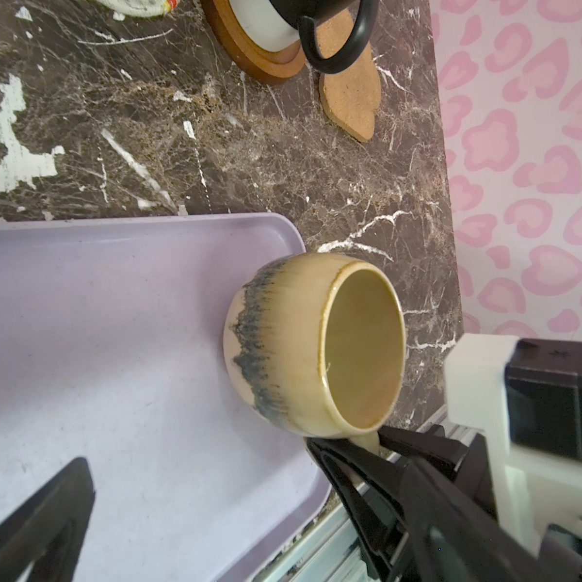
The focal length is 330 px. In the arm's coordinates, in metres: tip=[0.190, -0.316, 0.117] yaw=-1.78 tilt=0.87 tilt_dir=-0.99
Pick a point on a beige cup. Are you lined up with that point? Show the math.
Beige cup: pixel (313, 326)
Going straight down, the gripper lands at: (113, 411)
Error right in the image ≈ 0.063 m
Error up in the image ≈ 0.041 m
Image right, in the arm's axes = (cos(yaw), sin(yaw)) = (cos(-1.78), sin(-1.78)) = (-0.208, -0.978)
Image up, in the arm's axes = (-sin(yaw), cos(yaw)) = (0.978, -0.208)
Move = error right * image right + error up * image up = 0.063 * (-0.208, -0.978) + 0.041 * (0.978, -0.208) = (0.027, -0.070) m
Goal = tip + move = (0.190, -0.316) + (0.027, -0.070) = (0.217, -0.386) m
Distance to move = sqrt(0.027^2 + (-0.070)^2) = 0.075 m
Lined up (within 0.02 m)? 0.075 >= 0.02, so no
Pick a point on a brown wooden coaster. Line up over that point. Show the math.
Brown wooden coaster: pixel (271, 67)
Going straight down, the gripper lands at: (113, 411)
Error right in the image ≈ 0.107 m
Error up in the image ≈ 0.230 m
Image right, in the arm's axes = (cos(yaw), sin(yaw)) = (cos(-1.78), sin(-1.78)) = (-0.208, -0.978)
Image up, in the arm's axes = (-sin(yaw), cos(yaw)) = (0.978, -0.208)
Move = error right * image right + error up * image up = 0.107 * (-0.208, -0.978) + 0.230 * (0.978, -0.208) = (0.203, -0.152) m
Goal = tip + move = (0.190, -0.316) + (0.203, -0.152) = (0.393, -0.468) m
Distance to move = sqrt(0.203^2 + (-0.152)^2) = 0.254 m
Lined up already (within 0.02 m)? 0.254 >= 0.02, so no
